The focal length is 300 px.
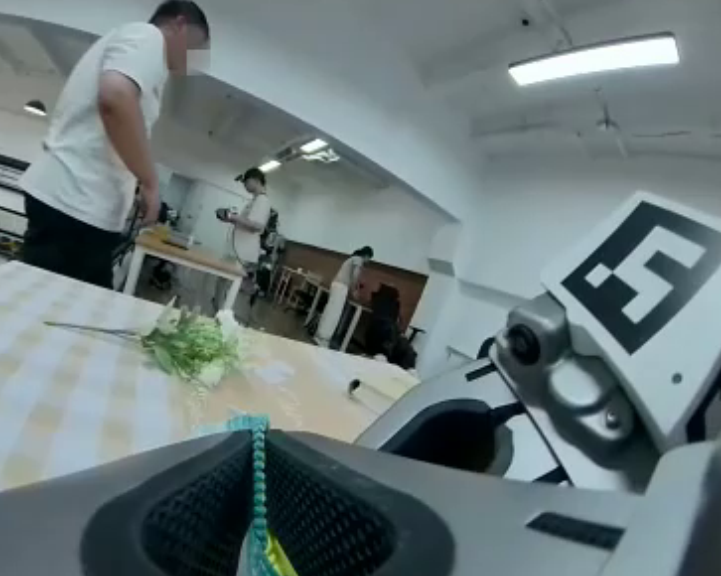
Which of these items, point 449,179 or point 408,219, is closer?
point 449,179

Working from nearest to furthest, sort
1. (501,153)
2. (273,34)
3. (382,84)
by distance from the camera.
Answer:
(273,34)
(382,84)
(501,153)

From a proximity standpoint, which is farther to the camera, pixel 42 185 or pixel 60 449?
pixel 42 185

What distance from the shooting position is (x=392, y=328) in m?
3.806

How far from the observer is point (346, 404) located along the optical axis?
0.567 m

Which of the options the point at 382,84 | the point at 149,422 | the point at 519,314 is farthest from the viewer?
the point at 382,84

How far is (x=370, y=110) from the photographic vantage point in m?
3.005

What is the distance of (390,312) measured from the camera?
406.4 cm

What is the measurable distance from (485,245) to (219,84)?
3.477 m

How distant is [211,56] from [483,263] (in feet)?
12.053

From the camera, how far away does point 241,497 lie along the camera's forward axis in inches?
3.29

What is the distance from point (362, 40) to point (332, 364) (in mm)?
3426

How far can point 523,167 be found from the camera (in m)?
3.800

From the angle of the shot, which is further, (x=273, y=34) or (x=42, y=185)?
(x=273, y=34)

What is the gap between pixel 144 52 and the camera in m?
0.584

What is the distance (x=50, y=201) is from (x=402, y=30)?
355.2cm

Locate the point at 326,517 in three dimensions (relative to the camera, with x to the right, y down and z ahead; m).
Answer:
(-0.005, 0.060, 0.068)

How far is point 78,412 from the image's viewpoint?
0.633 feet

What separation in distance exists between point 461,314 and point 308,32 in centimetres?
352.5

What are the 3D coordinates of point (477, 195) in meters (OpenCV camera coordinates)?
(1.637, -1.230, 4.175)

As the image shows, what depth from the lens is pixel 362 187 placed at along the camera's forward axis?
5.755 meters

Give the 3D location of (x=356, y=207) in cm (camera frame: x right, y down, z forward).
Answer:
(-3.6, -151.3, 569.5)

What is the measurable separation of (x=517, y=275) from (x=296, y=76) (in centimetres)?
311.9
